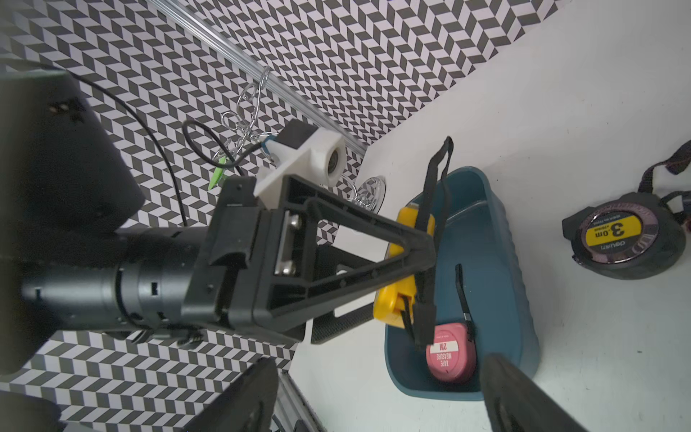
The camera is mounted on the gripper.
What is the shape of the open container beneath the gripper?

The container is roughly rectangular with rounded corners.

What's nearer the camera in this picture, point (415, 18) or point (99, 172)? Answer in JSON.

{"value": "point (99, 172)"}

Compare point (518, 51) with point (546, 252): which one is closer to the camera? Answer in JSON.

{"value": "point (546, 252)"}

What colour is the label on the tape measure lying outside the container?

Yellow.

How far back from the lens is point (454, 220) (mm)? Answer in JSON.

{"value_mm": 357}

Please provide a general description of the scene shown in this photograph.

A black robotic gripper holds a yellow object with a black strap above an open container on a pale surface. A small tape measure lies inside the container, and another tape measure rests on the surface to the right. A surface with a repeating black-and-white pattern fills much of the background.

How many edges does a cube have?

A cube has twelve edges.

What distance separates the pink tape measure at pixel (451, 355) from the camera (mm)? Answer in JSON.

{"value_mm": 264}

